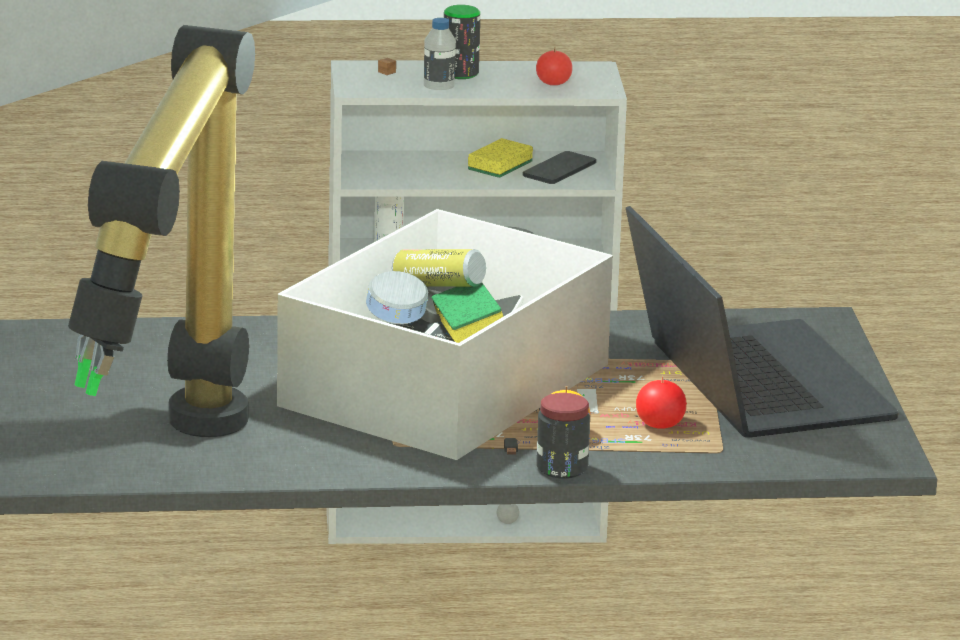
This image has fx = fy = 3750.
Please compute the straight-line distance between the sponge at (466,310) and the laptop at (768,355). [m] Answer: approximately 0.48 metres
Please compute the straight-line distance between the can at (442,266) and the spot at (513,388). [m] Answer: approximately 0.22 metres
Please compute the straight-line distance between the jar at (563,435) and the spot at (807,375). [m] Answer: approximately 0.50 metres
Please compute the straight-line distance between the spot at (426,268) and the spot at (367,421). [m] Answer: approximately 0.27 metres
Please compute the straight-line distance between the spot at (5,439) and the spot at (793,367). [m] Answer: approximately 1.14 metres
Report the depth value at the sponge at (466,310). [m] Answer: approximately 5.25 metres
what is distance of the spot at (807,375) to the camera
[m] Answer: approximately 5.37 metres
